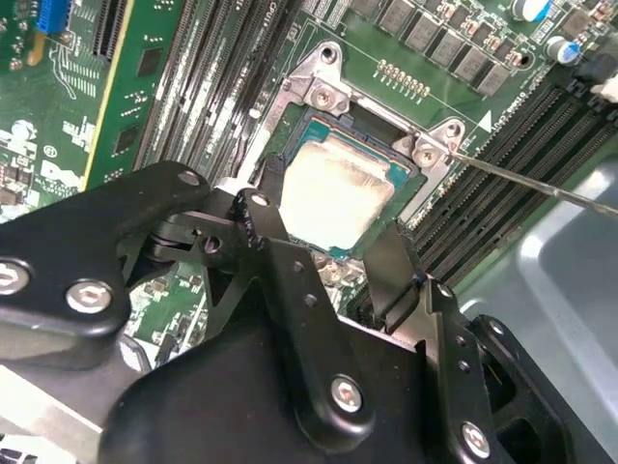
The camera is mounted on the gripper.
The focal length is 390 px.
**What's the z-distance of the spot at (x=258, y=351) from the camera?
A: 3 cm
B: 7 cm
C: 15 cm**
B

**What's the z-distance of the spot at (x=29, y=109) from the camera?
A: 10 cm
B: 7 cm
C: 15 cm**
C

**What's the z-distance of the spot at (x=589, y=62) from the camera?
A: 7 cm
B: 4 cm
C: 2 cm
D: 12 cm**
D

